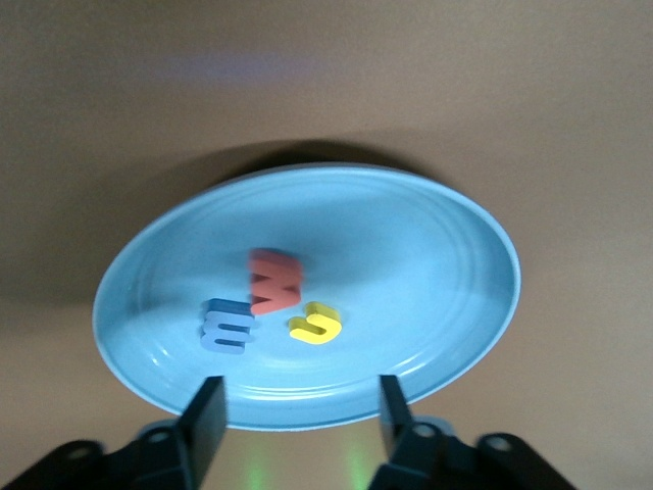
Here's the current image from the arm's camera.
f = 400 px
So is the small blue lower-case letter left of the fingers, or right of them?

Left.

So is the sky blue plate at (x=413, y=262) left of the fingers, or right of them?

Right.

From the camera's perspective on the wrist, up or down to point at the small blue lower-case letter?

Up.

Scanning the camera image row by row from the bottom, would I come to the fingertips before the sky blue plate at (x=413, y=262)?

Yes.

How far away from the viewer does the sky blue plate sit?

19.3 centimetres.

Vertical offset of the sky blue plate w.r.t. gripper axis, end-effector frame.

Up by 4.8 centimetres.

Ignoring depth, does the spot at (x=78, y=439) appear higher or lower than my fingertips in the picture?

Lower.

